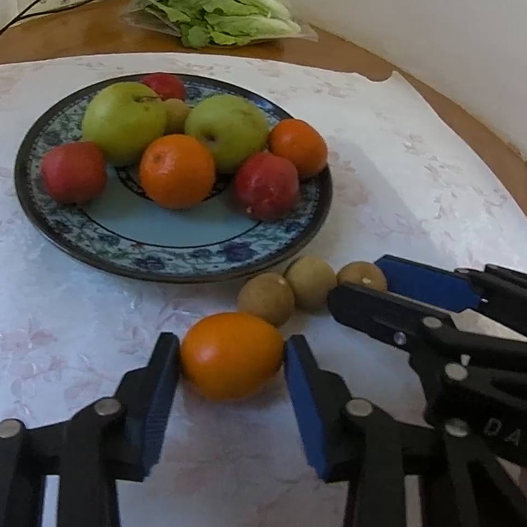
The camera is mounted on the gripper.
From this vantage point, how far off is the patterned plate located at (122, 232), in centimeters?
15 centimeters

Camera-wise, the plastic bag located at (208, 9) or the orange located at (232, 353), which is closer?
the orange

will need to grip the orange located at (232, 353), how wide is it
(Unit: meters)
0.03 meters

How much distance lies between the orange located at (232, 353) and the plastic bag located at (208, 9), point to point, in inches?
15 inches

